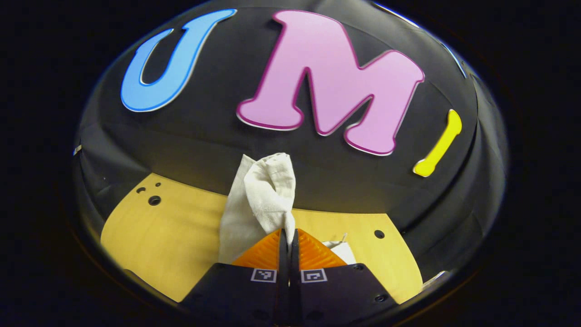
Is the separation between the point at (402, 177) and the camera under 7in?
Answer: No
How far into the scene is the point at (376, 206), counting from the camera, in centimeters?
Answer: Close to 49.7cm.
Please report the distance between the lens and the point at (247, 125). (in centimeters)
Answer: 26.4cm or so.
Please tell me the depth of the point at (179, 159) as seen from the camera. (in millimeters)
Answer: Somewhere near 329mm.
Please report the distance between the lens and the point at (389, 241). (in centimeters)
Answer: The camera is 40.8cm from the point at (389, 241).
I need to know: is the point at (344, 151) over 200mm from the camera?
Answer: Yes
